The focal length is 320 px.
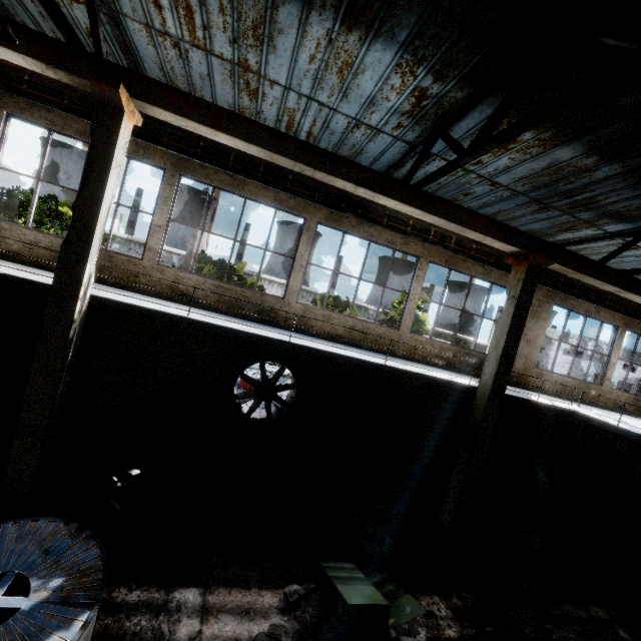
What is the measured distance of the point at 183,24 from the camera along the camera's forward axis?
6.16 metres

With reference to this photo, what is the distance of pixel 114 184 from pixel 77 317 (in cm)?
266

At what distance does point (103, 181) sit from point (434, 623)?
1009cm

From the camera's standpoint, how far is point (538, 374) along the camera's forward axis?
41.4 feet

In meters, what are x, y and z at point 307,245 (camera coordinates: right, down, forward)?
(-0.39, -2.32, 9.95)

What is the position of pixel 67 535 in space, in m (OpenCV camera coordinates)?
(-3.37, 2.86, 4.27)

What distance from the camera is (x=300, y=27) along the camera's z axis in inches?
219

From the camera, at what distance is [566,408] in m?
9.83

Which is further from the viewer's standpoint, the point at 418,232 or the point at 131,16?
the point at 418,232

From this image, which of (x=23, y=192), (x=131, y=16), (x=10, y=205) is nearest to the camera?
(x=131, y=16)

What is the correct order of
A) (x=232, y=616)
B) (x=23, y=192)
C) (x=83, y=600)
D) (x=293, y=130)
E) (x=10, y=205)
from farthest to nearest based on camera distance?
(x=23, y=192)
(x=10, y=205)
(x=293, y=130)
(x=232, y=616)
(x=83, y=600)

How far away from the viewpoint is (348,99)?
7.02 meters

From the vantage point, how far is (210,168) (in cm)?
909

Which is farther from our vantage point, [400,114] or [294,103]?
[294,103]

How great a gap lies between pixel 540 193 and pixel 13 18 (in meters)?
13.4

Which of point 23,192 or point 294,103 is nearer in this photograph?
point 294,103

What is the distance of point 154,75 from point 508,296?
10.7 meters

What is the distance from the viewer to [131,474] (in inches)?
292

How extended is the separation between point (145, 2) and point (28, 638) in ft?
31.0

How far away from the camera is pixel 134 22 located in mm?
6441

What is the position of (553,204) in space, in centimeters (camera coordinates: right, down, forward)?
(657, -326, 904)

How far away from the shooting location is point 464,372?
11781 mm

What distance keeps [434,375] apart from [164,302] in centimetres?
756
